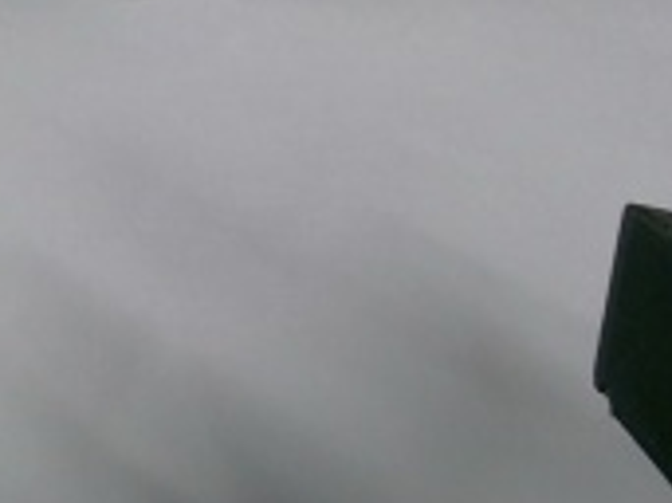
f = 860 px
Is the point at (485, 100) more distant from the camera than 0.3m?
No
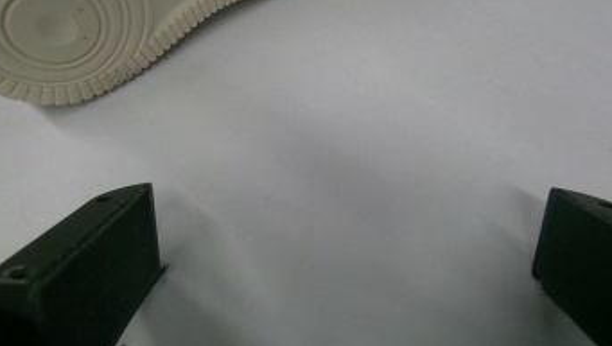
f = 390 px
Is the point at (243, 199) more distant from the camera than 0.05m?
Yes
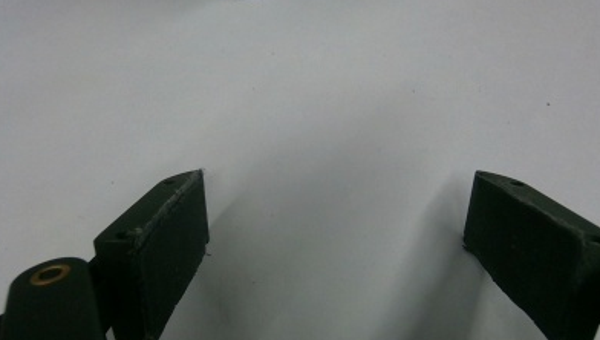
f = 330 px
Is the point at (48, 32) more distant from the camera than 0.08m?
Yes
